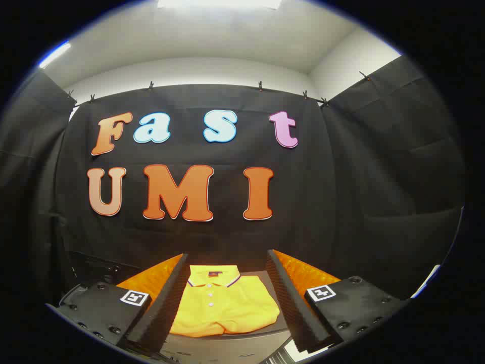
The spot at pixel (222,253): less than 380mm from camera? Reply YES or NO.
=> NO
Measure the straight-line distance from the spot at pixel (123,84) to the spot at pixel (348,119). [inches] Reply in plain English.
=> The spot at pixel (348,119) lies at a distance from the spot at pixel (123,84) of about 69.5in.
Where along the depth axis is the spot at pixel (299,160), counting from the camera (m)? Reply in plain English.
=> Seen from the camera, the spot at pixel (299,160) lies at a depth of 0.947m.
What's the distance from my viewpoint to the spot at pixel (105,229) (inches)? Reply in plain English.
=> Relative to the camera, the spot at pixel (105,229) sits at a depth of 26.6in.
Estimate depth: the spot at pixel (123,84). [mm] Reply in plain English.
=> Along the camera's viewing axis, the spot at pixel (123,84) is 831mm out.
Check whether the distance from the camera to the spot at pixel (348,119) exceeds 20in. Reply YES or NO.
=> YES
